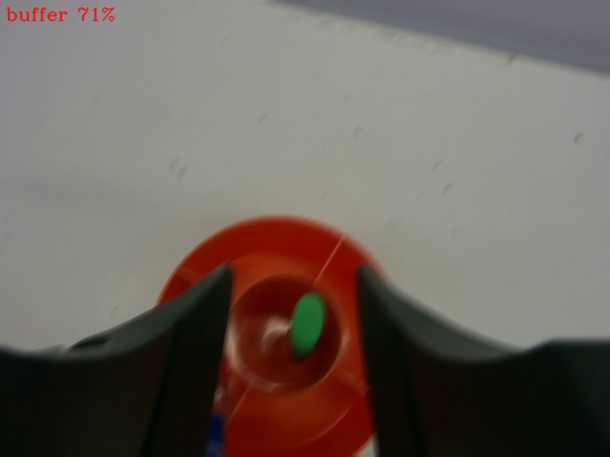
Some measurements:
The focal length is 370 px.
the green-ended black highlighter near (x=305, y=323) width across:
0.6in
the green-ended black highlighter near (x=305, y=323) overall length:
1.3in
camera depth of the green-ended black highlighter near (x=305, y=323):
7.1in
